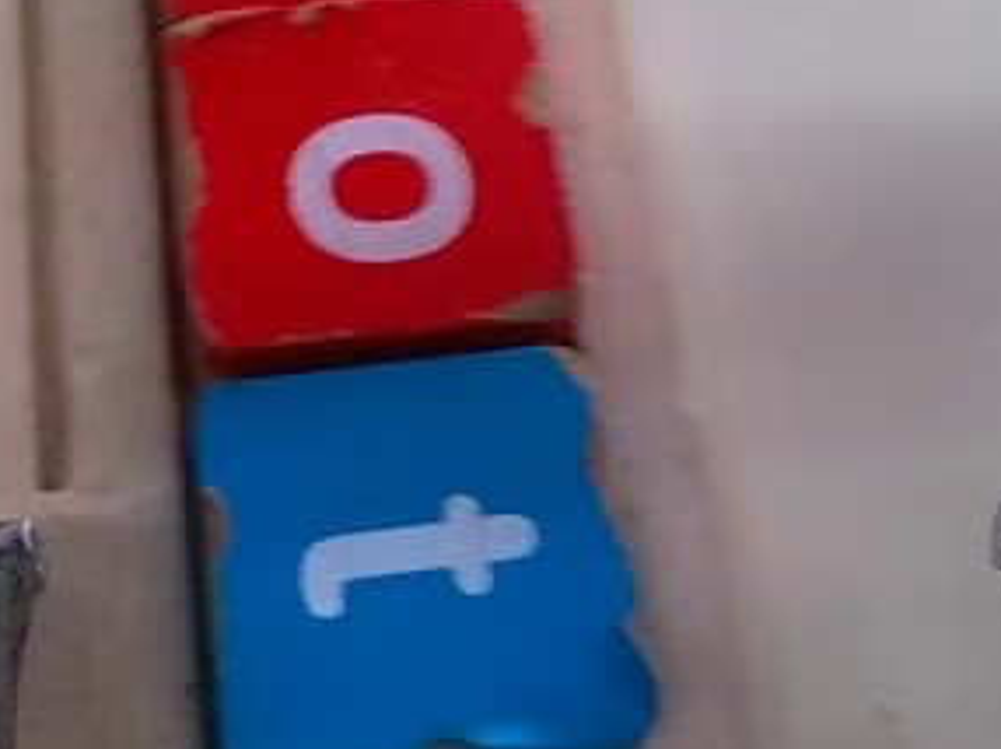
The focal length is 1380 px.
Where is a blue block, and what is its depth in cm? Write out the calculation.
Position in the image: (421, 607)
Edge pixels: (211, 598), (622, 552)
Size in pixels = √((622 − 211)² + (598 − 552)²) = 414 px
Physical size ≈ 2.9 cm
Distance = focal length × physical size ÷ size in pixels = 1380 × 2.9 ÷ 414 = 9.7 cm
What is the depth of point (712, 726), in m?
0.103
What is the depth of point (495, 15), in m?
0.110
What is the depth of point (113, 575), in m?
0.104
